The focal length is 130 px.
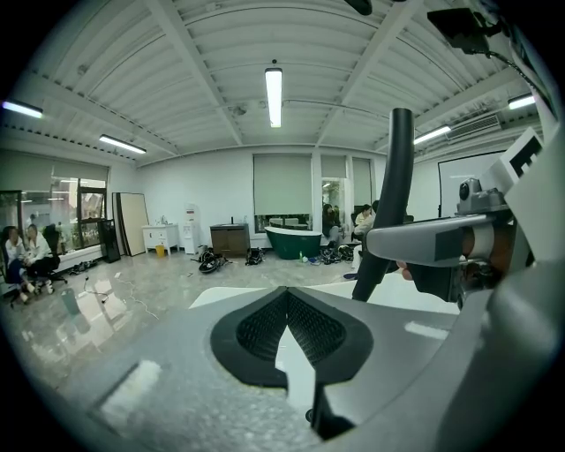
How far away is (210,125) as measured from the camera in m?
2.079

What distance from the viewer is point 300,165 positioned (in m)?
3.199

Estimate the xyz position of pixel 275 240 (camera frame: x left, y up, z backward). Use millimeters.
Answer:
(163, -352, -2608)

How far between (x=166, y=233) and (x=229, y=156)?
245.1 centimetres

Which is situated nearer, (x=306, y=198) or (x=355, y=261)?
(x=355, y=261)

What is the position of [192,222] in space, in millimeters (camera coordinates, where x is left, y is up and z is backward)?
(2206, -4, -2864)

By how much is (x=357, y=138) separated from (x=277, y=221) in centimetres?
288.4

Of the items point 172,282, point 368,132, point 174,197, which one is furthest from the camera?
point 174,197

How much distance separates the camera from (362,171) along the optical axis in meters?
3.252

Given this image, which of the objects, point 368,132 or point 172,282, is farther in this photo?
point 368,132

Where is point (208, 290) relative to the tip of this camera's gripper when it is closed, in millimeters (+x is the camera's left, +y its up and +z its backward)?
(484, -378, -615)

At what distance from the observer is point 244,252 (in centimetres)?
273.0

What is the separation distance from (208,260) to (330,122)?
332.3 cm

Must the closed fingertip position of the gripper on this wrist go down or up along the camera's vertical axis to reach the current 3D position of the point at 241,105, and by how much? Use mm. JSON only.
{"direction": "up", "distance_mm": 1630}

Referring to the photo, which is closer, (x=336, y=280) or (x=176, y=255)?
(x=336, y=280)

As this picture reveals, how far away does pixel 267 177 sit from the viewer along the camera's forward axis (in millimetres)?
3172

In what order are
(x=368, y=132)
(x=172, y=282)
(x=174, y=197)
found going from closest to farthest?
1. (x=172, y=282)
2. (x=368, y=132)
3. (x=174, y=197)

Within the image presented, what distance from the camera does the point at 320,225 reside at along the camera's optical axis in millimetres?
3301

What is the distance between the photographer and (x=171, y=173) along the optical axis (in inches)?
112.47

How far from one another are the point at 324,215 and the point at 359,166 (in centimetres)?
176.0

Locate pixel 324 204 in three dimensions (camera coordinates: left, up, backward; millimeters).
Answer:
(-1028, 471, -3309)

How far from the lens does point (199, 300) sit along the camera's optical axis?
618mm

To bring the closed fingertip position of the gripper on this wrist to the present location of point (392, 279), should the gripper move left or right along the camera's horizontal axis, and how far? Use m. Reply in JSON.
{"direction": "right", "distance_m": 0.788}

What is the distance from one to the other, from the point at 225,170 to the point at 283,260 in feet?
8.278

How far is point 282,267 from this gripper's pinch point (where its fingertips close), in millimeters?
2282

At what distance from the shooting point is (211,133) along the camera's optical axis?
2.369m

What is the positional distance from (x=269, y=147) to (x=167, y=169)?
113.75 inches
